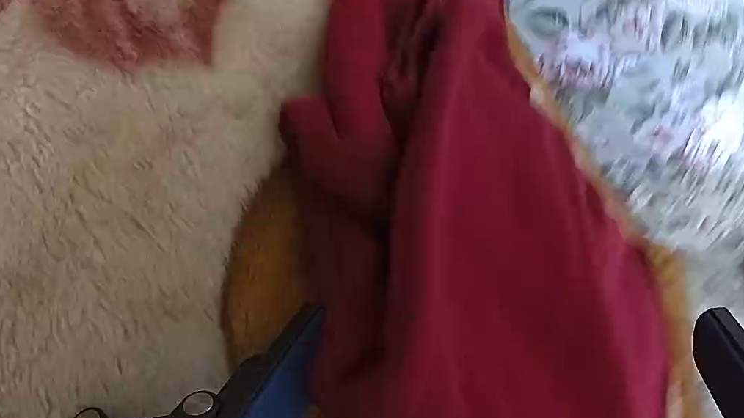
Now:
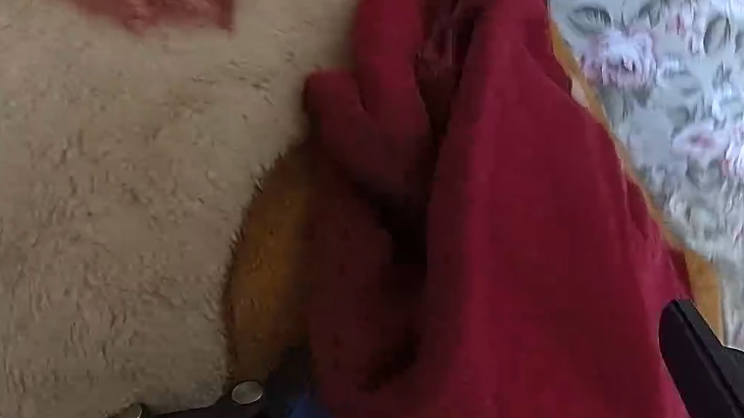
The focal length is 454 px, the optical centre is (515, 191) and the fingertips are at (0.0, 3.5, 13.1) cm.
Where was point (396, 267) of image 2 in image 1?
[370, 274]
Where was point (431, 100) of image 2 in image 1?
[395, 119]
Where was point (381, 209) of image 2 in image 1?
[360, 222]
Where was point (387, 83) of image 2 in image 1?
[355, 105]
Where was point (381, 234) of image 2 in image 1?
[363, 244]
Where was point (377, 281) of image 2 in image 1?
[360, 287]
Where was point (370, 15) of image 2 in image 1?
[338, 40]
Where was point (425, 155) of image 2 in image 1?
[391, 170]
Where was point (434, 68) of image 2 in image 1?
[397, 88]
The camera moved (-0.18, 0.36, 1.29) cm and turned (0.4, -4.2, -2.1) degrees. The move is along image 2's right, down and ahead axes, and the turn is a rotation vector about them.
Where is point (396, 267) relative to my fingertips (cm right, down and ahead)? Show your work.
Same point in image 1: (370, 274)
Lens distortion: small
Corrected for the turn = (370, 274) rotated by (-0.4, 4.2, 2.1) degrees = (403, 271)
Disparity in x = 403 - 396 = 7 px, too small to triangulate
Depth by eye ~ 11.8 cm
Right of the camera = (x - centre x) * depth / focal length = (396 - 515) * 11.8 / 454 = -3.1 cm
Down from the camera = (y - centre y) * depth / focal length = (267 - 191) * 11.8 / 454 = 2.0 cm
Offset = (right, down, depth) - fingertips = (-3.1, 2.0, 11.8) - (0.0, 3.5, 13.1) = (-3.1, -1.5, -1.3) cm
Between the fingers? maybe
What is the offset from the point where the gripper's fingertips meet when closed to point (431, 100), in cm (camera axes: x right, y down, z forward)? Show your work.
Same point in image 1: (395, 119)
Lens distortion: small
Corrected for the turn = (395, 119) rotated by (-0.4, 4.2, 2.1) degrees = (433, 120)
Disparity in y = 120 - 100 = 20 px
Pixels from centre = 120 - 191 = -71 px
Depth = (focal length * move down - pixels from centre * move ahead) / disparity = (454 * 0.36 - (-71) * 1.29) / 20 = (163.44 - (-91.59)) / 20 = 255.03 / 20 = 12.8 cm
Right of the camera = (x - centre x) * depth / focal length = (431 - 515) * 12.8 / 454 = -2.4 cm
Down from the camera = (y - centre y) * depth / focal length = (100 - 191) * 12.8 / 454 = -2.6 cm
Offset = (right, down, depth) - fingertips = (-2.4, -2.6, 12.8) - (0.0, 3.5, 13.1) = (-2.4, -6.1, -0.3) cm
Between the fingers? no
